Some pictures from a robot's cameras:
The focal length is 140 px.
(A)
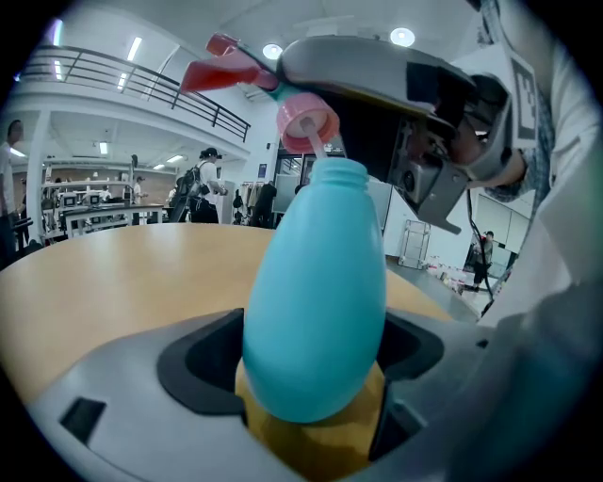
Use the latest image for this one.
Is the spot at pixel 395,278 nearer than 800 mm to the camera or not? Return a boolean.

True

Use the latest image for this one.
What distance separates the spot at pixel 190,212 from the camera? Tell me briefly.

Somewhere near 1299 mm.

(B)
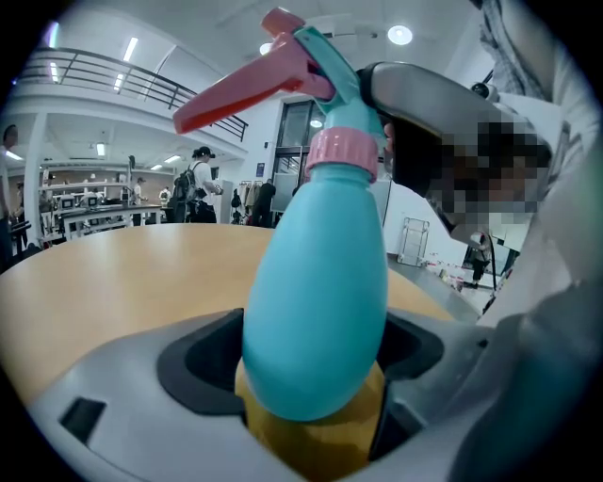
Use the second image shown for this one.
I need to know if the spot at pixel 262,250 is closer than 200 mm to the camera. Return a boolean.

False

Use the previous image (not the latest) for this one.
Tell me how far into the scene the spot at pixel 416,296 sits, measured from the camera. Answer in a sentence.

The spot at pixel 416,296 sits about 239 mm away.

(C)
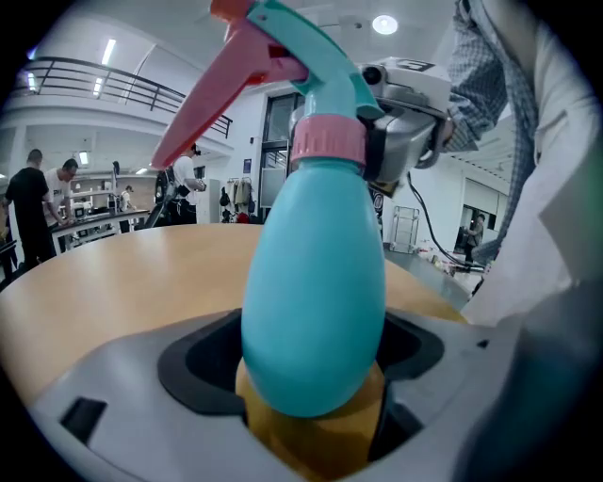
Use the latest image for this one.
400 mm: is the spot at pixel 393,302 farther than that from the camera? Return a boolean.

False

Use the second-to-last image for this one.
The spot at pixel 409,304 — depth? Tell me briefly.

Roughly 203 mm from the viewpoint.

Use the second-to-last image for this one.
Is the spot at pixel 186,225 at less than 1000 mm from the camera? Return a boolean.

True

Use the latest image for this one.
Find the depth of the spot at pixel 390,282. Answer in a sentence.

The spot at pixel 390,282 sits about 245 mm away.

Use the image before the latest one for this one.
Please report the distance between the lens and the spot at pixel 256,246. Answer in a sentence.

It's 413 mm away.

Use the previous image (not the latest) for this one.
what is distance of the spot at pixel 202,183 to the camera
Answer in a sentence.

I'd say 1193 mm.

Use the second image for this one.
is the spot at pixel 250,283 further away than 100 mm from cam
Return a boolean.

True

